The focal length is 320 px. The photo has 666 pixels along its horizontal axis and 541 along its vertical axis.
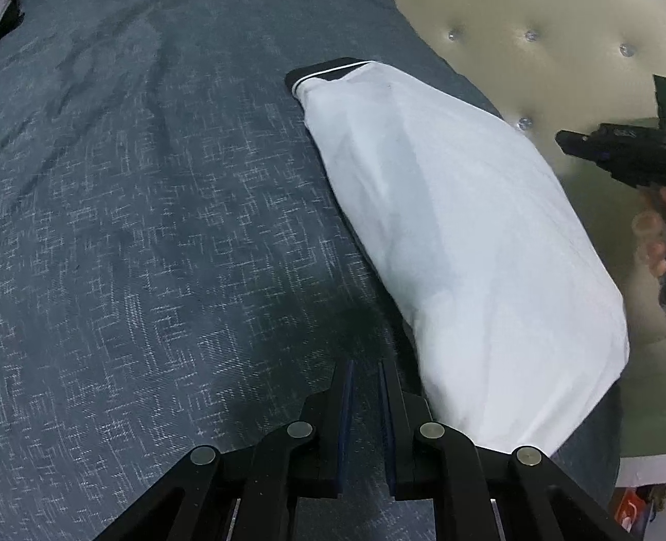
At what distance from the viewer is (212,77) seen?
0.867 feet

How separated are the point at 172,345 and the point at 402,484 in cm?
17.2

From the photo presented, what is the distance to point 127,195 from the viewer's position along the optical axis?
20.2 cm

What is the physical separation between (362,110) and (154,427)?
10.98 inches

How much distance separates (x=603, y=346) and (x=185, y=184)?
14.64 inches

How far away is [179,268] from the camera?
20.2 centimetres

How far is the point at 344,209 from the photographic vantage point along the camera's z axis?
0.736 ft

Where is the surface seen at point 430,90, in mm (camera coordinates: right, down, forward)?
(90, -177, 264)

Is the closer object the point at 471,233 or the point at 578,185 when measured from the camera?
the point at 471,233

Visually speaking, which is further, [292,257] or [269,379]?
[292,257]

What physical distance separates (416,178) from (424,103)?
4.05 inches

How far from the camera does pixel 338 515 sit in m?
0.173

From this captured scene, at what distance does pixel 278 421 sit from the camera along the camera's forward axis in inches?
7.38

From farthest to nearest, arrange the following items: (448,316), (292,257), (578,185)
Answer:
(578,185) → (292,257) → (448,316)

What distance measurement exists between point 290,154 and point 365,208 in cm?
10.1

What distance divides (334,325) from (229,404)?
9.2 centimetres

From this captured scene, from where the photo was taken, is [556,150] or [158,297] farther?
[556,150]

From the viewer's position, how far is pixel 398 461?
66 mm

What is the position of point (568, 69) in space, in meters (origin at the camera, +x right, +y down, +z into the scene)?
(0.287, -0.261, 0.254)

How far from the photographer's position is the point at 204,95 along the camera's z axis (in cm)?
25.4

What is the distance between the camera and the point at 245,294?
0.211 m

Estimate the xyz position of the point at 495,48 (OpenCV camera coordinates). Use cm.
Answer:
(22.2, -32.4, 32.7)

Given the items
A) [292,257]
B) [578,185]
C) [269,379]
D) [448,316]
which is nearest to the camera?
[448,316]
